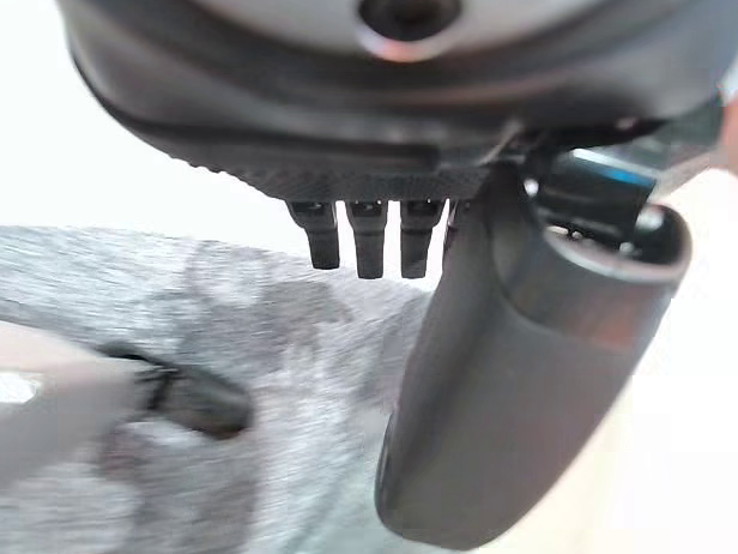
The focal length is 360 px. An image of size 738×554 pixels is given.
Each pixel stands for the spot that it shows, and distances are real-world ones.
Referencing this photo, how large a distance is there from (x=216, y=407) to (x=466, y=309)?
0.460 m

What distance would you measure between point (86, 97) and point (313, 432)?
1.659 ft

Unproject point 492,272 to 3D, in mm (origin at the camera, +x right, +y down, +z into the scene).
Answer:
(19, -1, 53)

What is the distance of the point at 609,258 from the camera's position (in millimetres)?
48

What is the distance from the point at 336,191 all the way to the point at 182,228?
17.78 inches

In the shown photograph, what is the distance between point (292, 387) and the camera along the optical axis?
1.525ft

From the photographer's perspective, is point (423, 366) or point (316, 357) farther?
point (316, 357)

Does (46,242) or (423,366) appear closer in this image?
(423,366)

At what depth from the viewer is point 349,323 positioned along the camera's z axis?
1.608 ft

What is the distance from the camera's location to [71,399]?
0.238m

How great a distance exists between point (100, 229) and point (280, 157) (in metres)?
0.483

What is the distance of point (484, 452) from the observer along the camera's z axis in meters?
0.068

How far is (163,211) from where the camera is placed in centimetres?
46.7

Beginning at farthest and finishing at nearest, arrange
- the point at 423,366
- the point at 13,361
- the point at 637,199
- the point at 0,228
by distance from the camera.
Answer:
the point at 0,228, the point at 13,361, the point at 423,366, the point at 637,199

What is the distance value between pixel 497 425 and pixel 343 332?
43.1 cm

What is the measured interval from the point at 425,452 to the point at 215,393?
17.06 inches

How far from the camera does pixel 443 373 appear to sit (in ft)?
0.212

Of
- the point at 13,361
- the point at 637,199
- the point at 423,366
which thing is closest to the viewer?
the point at 637,199

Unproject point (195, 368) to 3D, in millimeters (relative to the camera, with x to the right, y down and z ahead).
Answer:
(-213, 114, 449)

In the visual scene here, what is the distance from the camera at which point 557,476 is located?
6.9 centimetres

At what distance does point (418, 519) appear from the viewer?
8.8cm

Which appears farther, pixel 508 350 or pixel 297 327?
pixel 297 327

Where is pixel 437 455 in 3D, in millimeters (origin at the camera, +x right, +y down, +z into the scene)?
(14, 37, 72)
